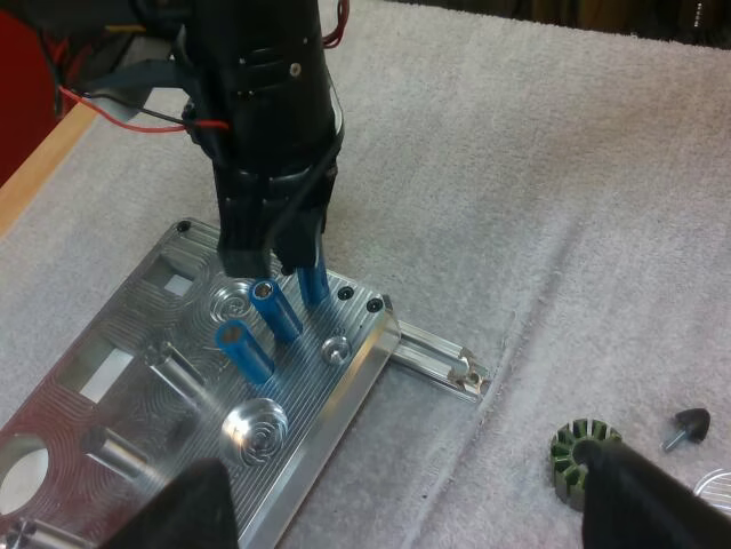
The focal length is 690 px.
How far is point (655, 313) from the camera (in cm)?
44.9
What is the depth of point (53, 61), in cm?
31.0
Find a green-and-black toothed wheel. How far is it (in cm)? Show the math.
Position in the image: (575, 439)
Edges: (557, 493), (597, 420)
Span in pixels = √((597 − 557)² + (493 − 420)²) = 83 px
Real span ≈ 4.8 cm
Depth = focal length × real span ÷ span in pixels = 690 × 4.8 ÷ 83 = 39.9 cm
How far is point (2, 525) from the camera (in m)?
0.400
